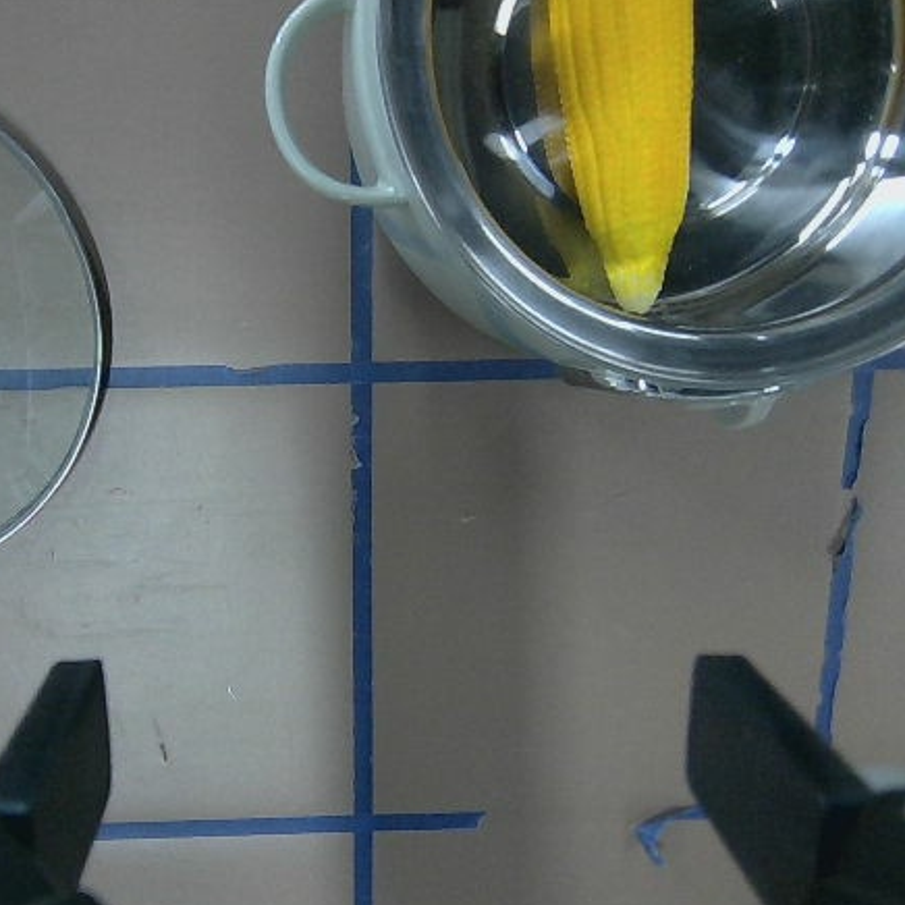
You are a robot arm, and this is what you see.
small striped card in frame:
false
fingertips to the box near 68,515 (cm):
not visible
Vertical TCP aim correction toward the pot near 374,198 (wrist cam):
up
